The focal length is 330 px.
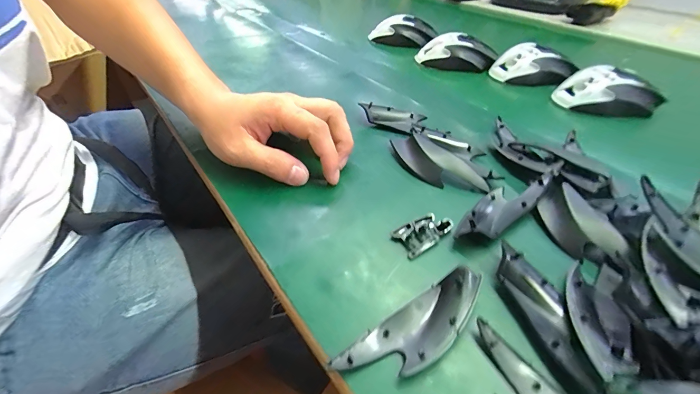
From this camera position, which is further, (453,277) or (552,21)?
(552,21)

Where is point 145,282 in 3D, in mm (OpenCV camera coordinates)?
(-212, 89, 345)

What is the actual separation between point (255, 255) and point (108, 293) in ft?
0.597

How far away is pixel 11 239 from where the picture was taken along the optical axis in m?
0.261

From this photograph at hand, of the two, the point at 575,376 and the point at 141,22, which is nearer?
the point at 575,376

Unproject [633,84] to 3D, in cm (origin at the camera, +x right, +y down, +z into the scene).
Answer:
(30.5, -12.0, 35.6)

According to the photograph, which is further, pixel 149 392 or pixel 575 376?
pixel 149 392

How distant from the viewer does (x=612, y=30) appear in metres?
0.585

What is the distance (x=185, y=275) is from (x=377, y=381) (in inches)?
10.78

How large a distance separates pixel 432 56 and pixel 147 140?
429 millimetres

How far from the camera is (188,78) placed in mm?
320

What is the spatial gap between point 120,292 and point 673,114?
2.643 ft

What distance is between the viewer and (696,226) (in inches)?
8.34

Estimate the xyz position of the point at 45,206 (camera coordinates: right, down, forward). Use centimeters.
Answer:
(-26.4, 0.8, 28.7)

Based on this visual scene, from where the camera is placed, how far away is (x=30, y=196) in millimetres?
278

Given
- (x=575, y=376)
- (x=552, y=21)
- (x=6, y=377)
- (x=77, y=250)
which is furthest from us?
(x=552, y=21)

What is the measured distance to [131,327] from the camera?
12.58 inches

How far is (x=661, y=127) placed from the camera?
565mm

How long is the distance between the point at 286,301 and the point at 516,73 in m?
0.402

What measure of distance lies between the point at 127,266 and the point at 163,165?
169 mm

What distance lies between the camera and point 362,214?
0.284 metres

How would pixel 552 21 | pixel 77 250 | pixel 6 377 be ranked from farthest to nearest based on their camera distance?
pixel 552 21 > pixel 77 250 > pixel 6 377

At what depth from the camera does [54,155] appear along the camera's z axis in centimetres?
30.9
